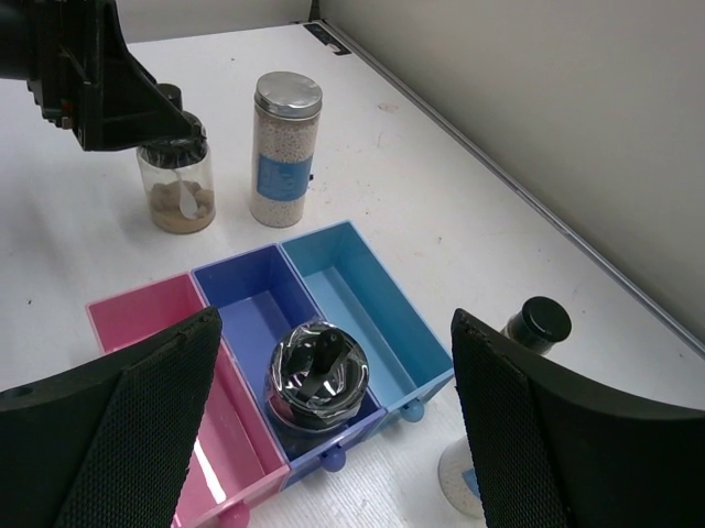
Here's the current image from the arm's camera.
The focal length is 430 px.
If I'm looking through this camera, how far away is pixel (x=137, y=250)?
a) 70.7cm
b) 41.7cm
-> b)
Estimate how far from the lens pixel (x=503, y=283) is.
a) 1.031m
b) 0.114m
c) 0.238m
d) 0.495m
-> d)
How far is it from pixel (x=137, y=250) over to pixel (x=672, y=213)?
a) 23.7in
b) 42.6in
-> a)
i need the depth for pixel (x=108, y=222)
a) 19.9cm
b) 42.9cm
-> b)
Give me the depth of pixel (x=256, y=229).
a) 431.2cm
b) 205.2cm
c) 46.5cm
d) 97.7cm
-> c)
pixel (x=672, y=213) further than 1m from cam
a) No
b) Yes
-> a)
